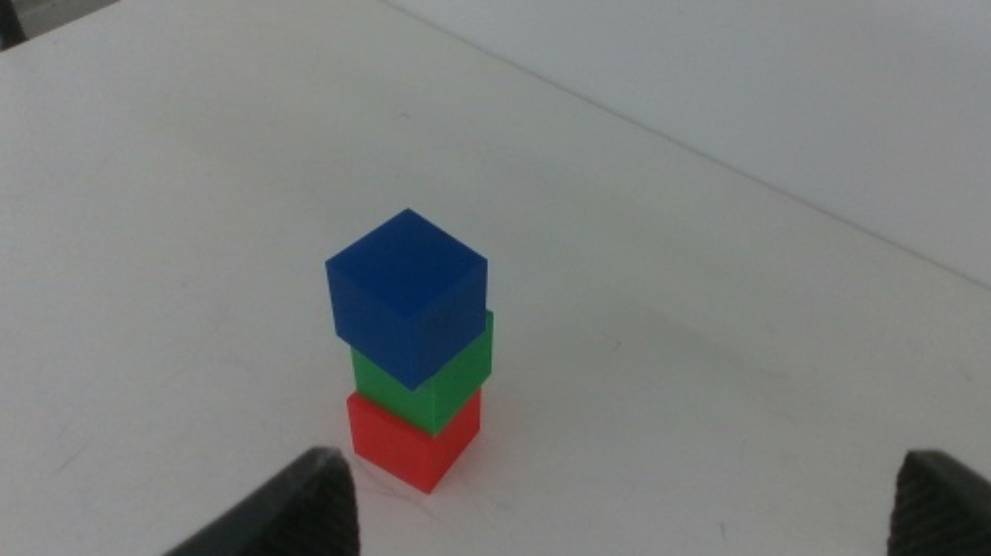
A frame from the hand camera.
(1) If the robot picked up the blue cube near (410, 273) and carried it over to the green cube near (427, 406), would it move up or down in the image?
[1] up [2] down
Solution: 2
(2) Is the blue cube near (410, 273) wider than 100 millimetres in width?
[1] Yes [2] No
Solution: 2
